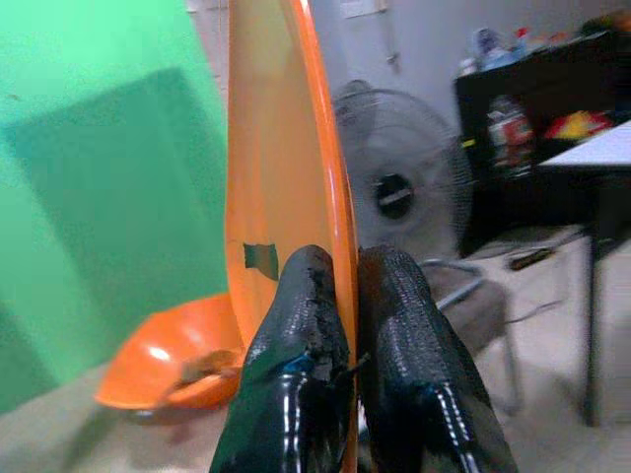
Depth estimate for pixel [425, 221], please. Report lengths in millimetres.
Around 872 mm.
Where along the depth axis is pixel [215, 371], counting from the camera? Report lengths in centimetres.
Around 41 cm.
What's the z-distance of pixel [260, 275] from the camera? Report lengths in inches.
Somewhere near 8 in.
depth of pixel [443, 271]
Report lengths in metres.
I'd estimate 1.01 m.
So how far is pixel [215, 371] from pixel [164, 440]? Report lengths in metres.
Straight line: 0.07 m.
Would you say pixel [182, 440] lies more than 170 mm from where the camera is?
yes
